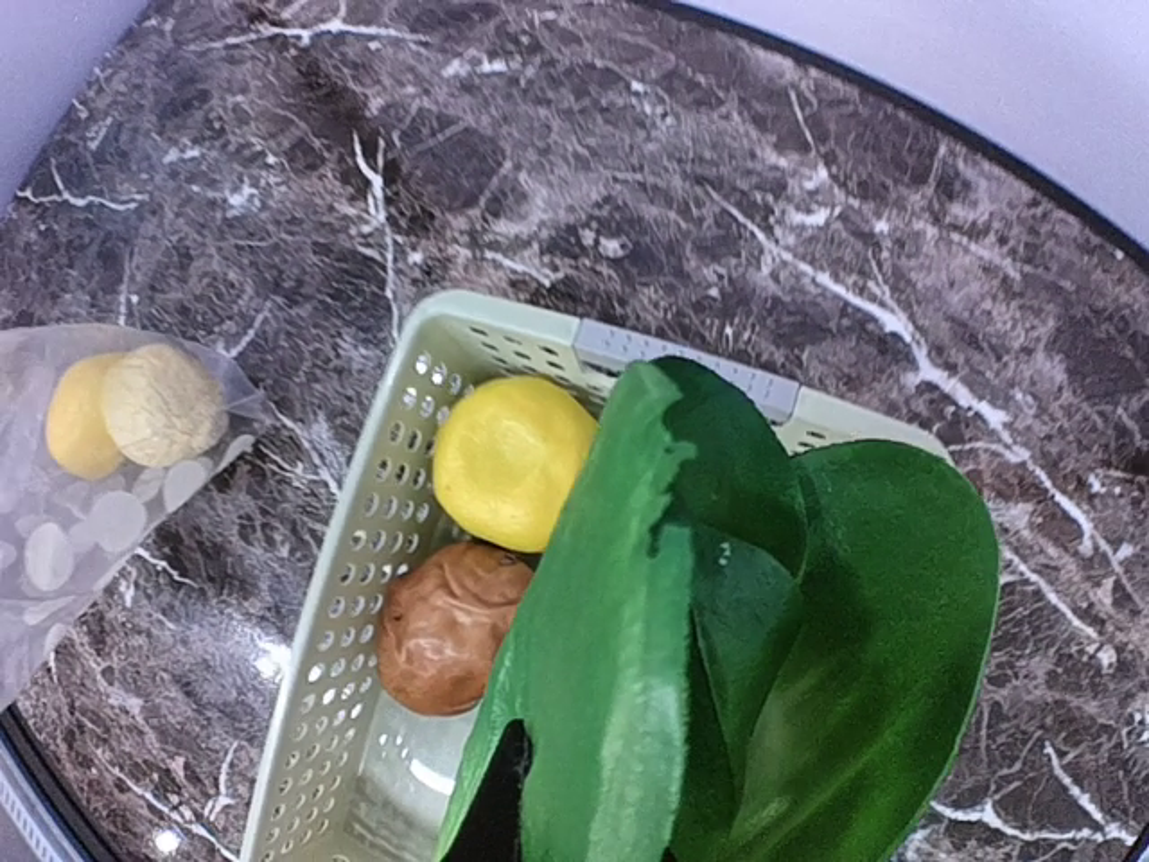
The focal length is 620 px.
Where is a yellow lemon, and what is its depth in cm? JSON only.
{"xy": [512, 448], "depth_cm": 23.9}
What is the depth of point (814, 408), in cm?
19.4
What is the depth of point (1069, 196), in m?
0.266
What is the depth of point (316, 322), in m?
0.334
